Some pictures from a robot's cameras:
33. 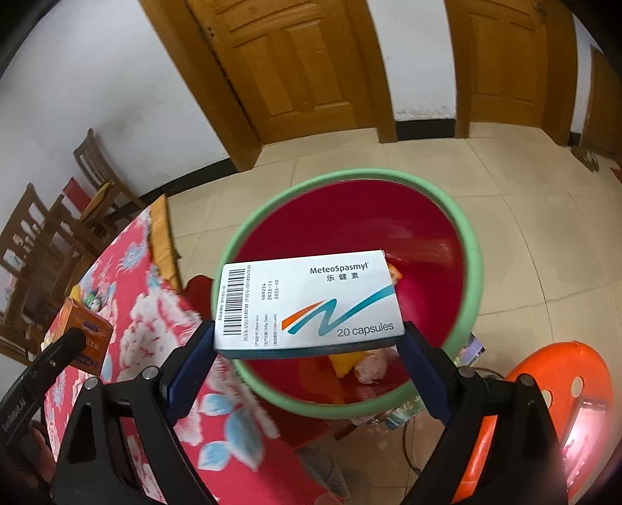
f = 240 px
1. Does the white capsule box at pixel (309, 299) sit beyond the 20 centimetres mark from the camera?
No.
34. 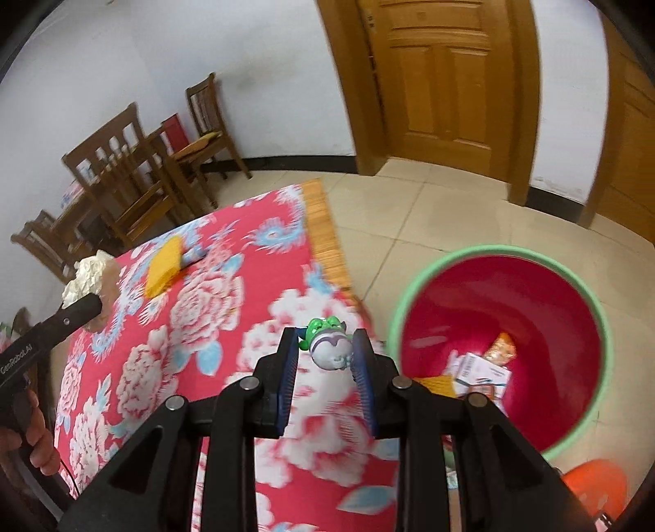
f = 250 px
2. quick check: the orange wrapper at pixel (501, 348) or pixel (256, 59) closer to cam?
The orange wrapper at pixel (501, 348).
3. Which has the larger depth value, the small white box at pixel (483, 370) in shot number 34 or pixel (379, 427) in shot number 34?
The small white box at pixel (483, 370) in shot number 34.
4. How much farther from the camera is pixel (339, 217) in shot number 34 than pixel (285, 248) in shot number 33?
93.0 centimetres.
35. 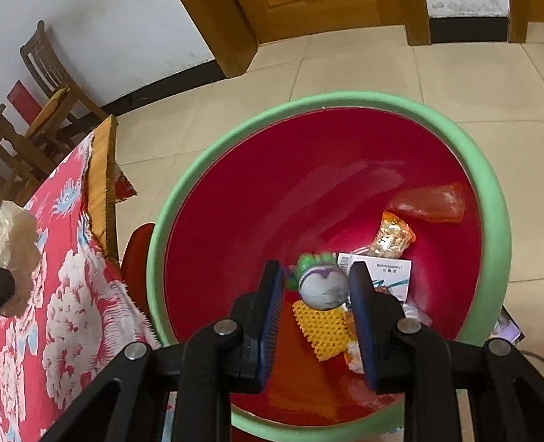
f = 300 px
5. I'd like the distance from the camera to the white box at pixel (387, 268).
Roughly 33.0 centimetres.
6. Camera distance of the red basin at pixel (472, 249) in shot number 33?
Roughly 14.3 centimetres.
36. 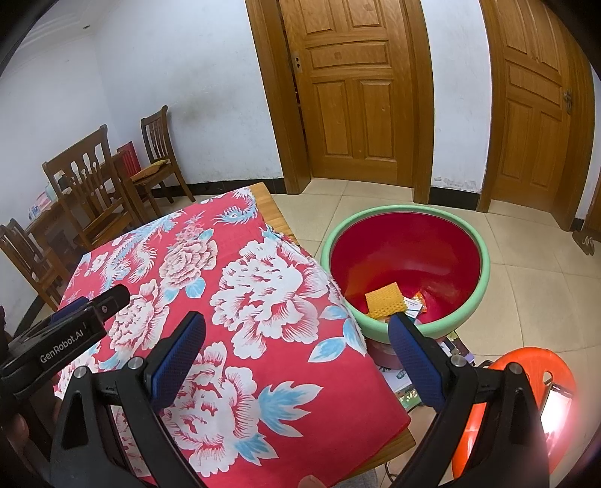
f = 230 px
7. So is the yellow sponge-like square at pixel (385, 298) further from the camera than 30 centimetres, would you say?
Yes.
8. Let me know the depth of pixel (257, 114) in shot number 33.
Roughly 132.7 centimetres.
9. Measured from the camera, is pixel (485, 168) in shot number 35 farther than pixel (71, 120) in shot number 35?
No.
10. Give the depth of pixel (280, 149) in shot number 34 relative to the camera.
Roughly 161.4 centimetres.
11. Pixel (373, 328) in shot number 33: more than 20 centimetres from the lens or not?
No.
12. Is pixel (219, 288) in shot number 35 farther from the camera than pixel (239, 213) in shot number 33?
No.
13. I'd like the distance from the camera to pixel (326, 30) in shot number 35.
Roughly 125.6 centimetres.
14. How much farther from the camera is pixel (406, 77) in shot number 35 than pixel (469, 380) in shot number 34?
58.7 centimetres.
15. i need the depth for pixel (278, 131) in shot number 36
Roughly 134.7 centimetres.
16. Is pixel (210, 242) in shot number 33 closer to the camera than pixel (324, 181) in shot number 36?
Yes.
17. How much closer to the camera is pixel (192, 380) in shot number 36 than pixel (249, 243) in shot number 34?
14.4 centimetres.
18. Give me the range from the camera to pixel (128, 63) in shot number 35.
Roughly 141.3 centimetres.
